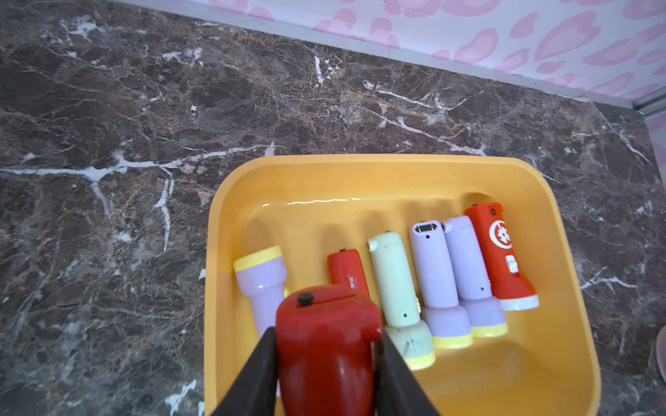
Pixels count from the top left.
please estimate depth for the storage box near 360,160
Somewhere near 21.4 centimetres.
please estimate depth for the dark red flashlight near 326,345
Somewhere near 6.8 centimetres.
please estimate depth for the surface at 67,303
Somewhere near 20.9 centimetres.
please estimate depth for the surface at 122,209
Somewhere near 23.2 centimetres.
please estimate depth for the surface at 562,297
Somewhere near 24.3 centimetres.
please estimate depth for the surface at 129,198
Somewhere near 23.5 centimetres.
